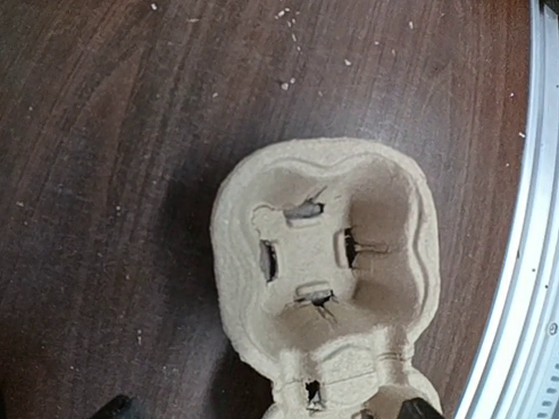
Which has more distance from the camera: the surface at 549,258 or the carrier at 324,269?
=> the surface at 549,258
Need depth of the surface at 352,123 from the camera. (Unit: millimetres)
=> 216 millimeters
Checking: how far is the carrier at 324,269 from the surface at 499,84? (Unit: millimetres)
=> 198 millimeters
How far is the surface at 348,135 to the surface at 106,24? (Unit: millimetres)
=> 154 millimeters
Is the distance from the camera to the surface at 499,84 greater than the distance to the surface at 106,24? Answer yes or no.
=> yes
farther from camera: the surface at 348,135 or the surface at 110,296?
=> the surface at 348,135
